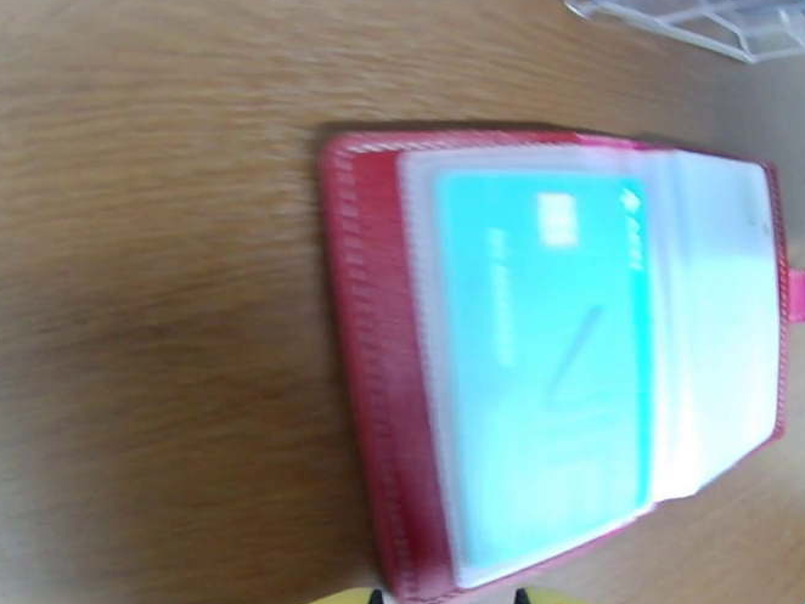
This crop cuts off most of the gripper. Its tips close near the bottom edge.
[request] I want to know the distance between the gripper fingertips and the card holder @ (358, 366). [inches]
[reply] around 2 in
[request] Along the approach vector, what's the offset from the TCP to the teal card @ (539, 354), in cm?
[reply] around 4 cm
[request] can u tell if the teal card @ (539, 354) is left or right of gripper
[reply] right
